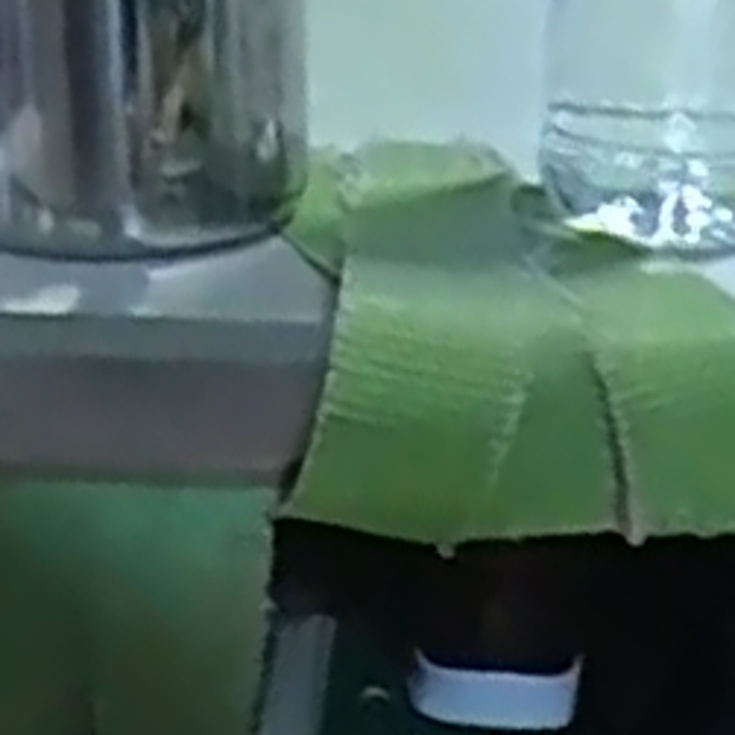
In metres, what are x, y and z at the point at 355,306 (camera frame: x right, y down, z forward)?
(-0.002, -0.011, 0.322)

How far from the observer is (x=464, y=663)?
26.00 inches

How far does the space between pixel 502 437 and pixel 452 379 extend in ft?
0.047

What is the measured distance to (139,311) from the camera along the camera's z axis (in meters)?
0.352

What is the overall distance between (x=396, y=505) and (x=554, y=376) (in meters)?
0.039

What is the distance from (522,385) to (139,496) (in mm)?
85

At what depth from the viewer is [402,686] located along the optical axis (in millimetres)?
680

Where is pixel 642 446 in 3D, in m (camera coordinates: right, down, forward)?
(0.052, 0.015, 0.328)

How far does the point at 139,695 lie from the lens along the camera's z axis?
349 millimetres

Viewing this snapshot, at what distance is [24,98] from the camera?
1.279 feet

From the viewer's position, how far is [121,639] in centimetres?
35.3

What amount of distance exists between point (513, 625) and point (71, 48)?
0.351 meters

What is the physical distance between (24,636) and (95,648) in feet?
0.052

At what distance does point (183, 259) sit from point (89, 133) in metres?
0.034

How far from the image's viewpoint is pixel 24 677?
1.188 ft

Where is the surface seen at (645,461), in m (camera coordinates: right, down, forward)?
(0.053, 0.018, 0.329)

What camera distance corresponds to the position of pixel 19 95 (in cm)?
38.9

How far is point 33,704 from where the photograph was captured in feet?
1.191
